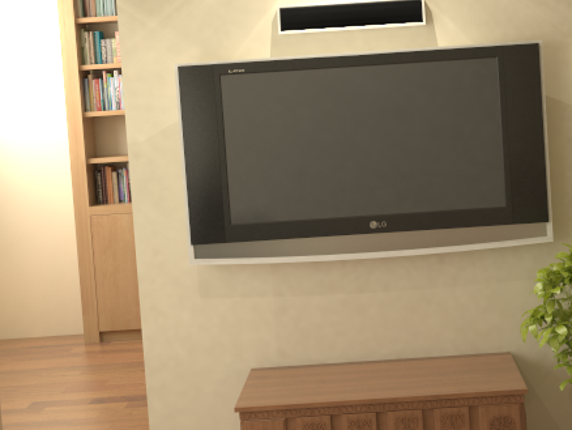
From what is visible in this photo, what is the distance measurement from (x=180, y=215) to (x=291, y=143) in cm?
53

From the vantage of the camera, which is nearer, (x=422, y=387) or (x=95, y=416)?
(x=422, y=387)

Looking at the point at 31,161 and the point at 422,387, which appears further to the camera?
the point at 31,161

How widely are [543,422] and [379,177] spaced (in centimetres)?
117

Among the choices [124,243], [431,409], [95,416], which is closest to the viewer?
[431,409]

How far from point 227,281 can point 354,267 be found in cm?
49

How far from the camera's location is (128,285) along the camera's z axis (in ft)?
24.9

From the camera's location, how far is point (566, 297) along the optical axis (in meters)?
4.44

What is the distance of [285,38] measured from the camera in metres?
4.41

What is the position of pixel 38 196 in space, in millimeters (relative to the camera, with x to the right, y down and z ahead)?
(-1640, -128, 7885)

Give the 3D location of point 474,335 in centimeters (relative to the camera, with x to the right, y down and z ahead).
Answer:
(73, 47, 449)

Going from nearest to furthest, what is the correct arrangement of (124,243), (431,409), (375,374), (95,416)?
(431,409), (375,374), (95,416), (124,243)

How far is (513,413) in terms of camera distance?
398 cm

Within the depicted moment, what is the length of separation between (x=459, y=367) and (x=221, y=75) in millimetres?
1404

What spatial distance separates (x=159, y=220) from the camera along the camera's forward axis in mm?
4533

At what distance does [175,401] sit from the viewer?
4612mm

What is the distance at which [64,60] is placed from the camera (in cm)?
746

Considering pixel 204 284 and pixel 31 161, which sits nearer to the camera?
pixel 204 284

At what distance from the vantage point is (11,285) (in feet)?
26.2

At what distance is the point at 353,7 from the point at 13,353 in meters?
4.10

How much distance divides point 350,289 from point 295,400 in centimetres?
61

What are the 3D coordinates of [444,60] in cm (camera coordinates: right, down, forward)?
(59, -57, 426)

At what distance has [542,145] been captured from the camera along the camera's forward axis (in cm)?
427
